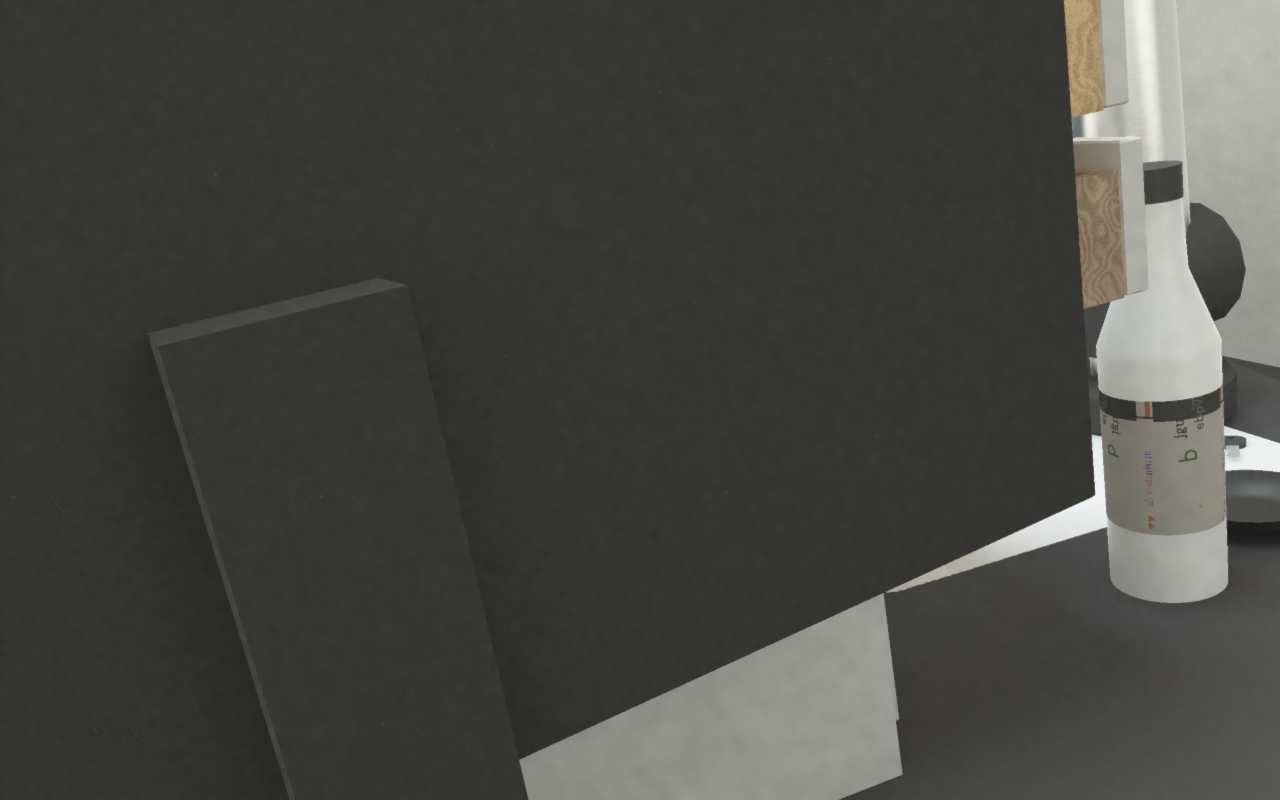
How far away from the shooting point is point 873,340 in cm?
35.7

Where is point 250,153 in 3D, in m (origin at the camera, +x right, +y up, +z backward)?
(-0.091, 0.058, -0.258)

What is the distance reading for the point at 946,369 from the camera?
1.227 feet

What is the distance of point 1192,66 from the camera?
3396 mm

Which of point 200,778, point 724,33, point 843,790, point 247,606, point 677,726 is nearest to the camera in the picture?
point 247,606

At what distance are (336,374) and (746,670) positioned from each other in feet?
0.865

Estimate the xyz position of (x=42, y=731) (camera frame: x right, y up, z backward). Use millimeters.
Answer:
(-140, -77, -256)

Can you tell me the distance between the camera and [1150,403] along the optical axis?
1.853 ft

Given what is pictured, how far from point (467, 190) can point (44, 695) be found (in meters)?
0.157

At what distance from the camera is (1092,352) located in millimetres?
829

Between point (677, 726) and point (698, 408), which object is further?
point (677, 726)

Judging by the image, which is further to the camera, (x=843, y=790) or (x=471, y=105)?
(x=843, y=790)

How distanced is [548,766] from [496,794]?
6.08 inches

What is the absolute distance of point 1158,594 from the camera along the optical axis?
1.952 ft

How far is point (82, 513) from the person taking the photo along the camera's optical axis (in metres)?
0.253

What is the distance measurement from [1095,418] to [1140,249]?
360 millimetres

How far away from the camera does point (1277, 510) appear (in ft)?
2.181
